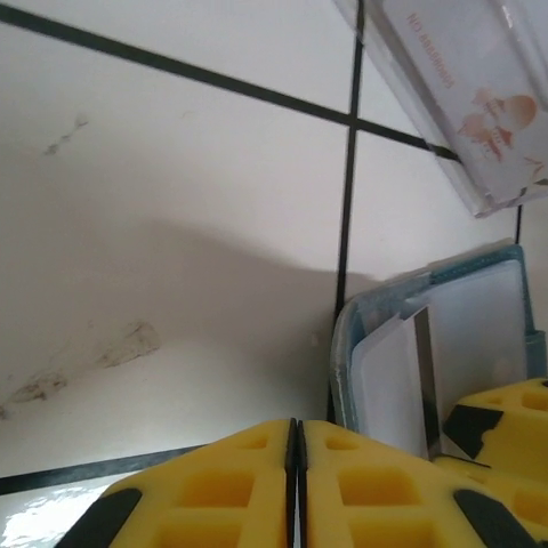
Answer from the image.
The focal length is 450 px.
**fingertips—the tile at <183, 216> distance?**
That's about 6.2 centimeters.

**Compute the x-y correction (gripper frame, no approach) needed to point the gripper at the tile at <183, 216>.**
Shift 3.0 centimeters left and 3.4 centimeters up.

